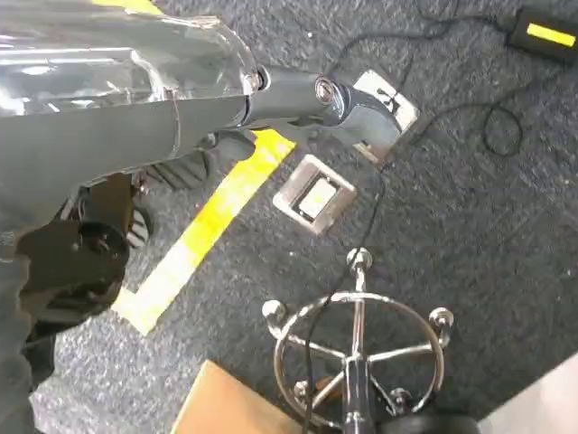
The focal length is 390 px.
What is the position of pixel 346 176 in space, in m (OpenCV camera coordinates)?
(0.105, -0.074, 0.718)

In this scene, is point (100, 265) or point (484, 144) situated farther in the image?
point (484, 144)

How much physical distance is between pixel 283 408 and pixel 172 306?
34.7 centimetres

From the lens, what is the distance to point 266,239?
30.47 inches

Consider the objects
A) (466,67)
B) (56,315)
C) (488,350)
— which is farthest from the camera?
(488,350)

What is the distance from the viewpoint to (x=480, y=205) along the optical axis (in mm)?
707

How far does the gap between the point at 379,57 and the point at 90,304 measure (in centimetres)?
56.2

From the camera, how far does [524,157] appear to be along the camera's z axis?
2.211ft

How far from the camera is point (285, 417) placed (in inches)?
35.23

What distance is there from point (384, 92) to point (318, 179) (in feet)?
0.62

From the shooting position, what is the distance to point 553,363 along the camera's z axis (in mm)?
787

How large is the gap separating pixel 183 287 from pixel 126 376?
288 mm

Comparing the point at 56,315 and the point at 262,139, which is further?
the point at 262,139

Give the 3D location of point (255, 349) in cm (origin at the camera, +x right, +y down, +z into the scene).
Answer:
(-7.3, 28.9, 85.8)

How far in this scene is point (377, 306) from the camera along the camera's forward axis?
0.79 meters

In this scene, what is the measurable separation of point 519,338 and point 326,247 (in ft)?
1.44

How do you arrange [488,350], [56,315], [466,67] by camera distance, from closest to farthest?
[56,315] < [466,67] < [488,350]

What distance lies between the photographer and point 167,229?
791 mm

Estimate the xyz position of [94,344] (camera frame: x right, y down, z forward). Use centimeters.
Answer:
(-44.2, 29.1, 89.9)

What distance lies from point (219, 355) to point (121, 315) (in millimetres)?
233

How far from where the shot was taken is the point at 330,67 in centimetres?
66.5

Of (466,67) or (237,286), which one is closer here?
(466,67)

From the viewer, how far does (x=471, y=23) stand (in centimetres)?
62.4
